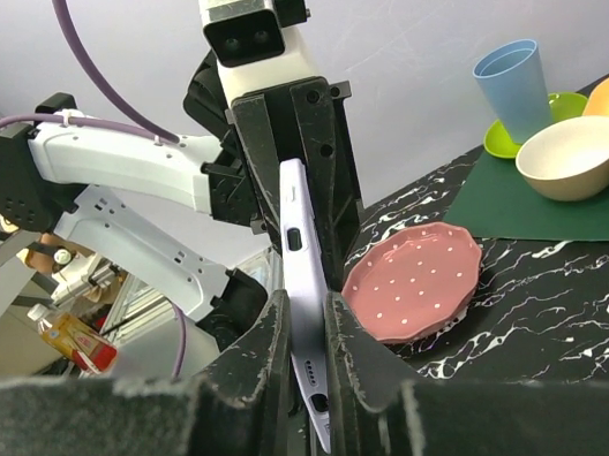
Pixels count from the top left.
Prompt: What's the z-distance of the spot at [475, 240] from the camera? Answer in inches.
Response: 23.2

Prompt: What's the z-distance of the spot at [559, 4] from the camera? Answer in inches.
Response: 26.6

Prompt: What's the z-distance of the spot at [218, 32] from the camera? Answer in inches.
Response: 9.9

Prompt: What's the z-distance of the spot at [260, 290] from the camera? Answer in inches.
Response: 22.9

